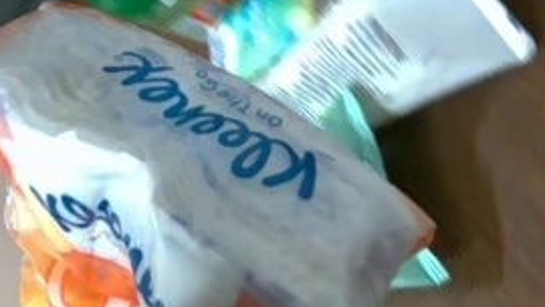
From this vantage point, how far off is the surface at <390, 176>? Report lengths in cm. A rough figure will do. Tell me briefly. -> The surface at <390, 176> sits 30 centimeters from the camera.
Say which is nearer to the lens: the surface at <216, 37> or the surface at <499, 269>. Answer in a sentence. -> Of the two, the surface at <216, 37> and the surface at <499, 269>, the one nearest the camera is the surface at <499, 269>.
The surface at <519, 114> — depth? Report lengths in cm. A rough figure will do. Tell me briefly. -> The scene depth at the surface at <519, 114> is 26 centimeters.
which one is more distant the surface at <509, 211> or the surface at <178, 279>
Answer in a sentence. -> Of the surface at <509, 211> and the surface at <178, 279>, the one with the larger depth is the surface at <509, 211>.
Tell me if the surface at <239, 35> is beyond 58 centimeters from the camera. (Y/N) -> N
